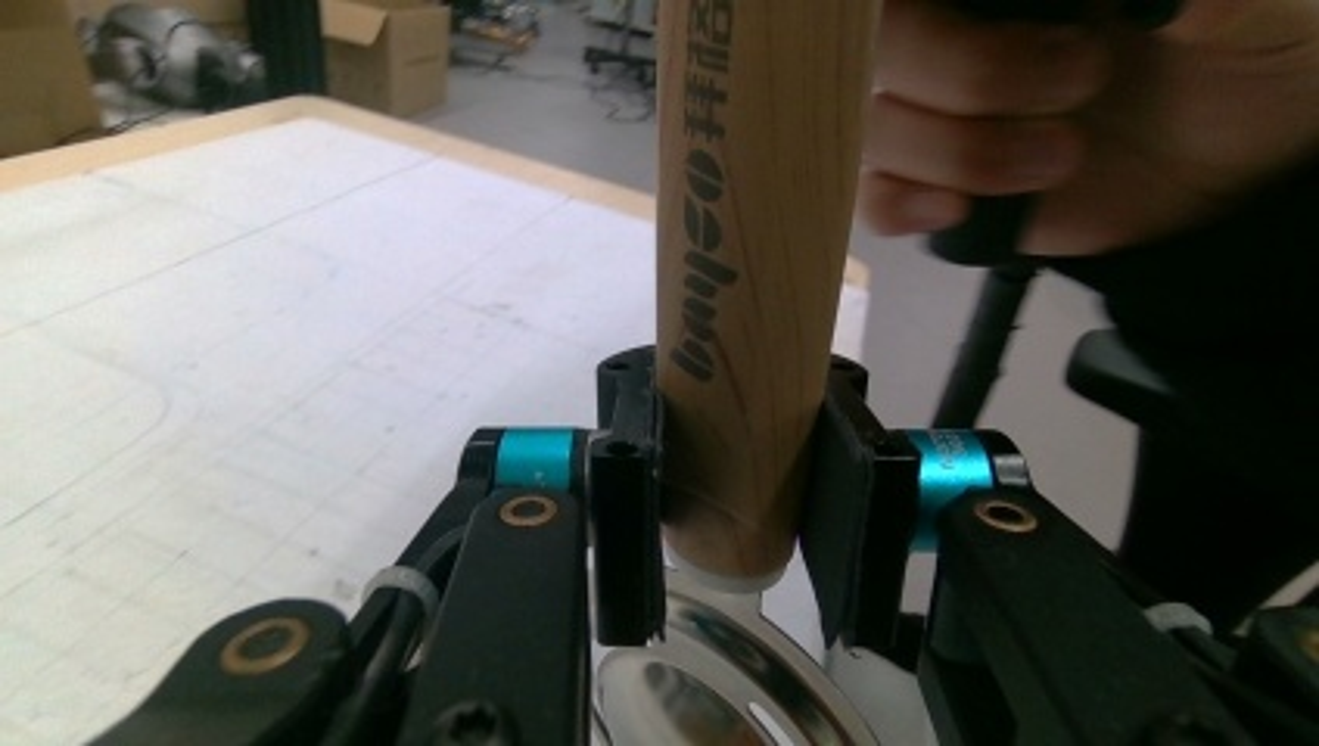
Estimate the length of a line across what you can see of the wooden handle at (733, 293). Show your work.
Real size ≈ 2.2 cm
Opposite edges: (659, 293), (837, 295)
Size in pixels = √((837 − 659)² + (295 − 293)²) = 178 px
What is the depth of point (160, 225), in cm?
39.4
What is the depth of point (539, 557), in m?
0.064
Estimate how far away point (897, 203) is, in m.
0.157
